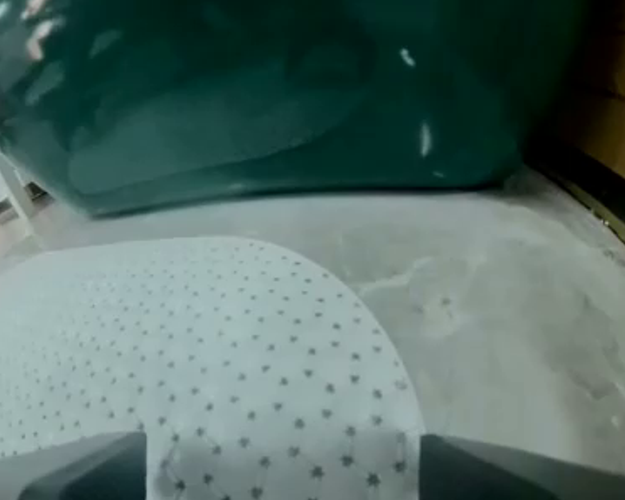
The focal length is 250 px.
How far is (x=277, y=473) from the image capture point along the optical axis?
0.264ft

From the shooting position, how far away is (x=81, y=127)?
0.245 meters

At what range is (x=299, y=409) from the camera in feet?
0.350

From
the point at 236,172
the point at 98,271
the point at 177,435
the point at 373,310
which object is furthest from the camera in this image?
the point at 236,172

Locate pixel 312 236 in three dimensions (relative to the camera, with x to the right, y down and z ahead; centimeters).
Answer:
(0.0, -1.3, 24.0)

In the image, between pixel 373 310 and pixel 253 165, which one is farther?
pixel 253 165

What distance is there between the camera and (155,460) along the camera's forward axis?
0.080 m

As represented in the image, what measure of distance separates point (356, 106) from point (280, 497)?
0.969 ft

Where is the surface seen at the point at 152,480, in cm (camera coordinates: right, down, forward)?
(-7.3, 10.5, 7.2)

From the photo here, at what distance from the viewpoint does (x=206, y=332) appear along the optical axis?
5.86 inches

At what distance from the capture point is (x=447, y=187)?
306 millimetres

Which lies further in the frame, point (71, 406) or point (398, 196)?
point (398, 196)

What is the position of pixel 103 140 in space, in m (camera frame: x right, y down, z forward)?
(-0.256, -0.156, 0.262)

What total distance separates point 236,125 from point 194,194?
0.112 m

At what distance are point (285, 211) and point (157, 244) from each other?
0.480 feet

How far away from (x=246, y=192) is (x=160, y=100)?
0.145 m

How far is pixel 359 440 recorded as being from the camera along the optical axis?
9.3 cm

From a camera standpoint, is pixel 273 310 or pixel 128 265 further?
pixel 128 265

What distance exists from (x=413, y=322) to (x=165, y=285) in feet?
0.631

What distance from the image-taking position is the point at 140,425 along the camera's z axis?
9.5 centimetres

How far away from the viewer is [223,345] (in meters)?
0.140

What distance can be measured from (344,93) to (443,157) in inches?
4.92

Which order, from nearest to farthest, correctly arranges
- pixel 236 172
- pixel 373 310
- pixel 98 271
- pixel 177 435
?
pixel 177 435
pixel 373 310
pixel 98 271
pixel 236 172
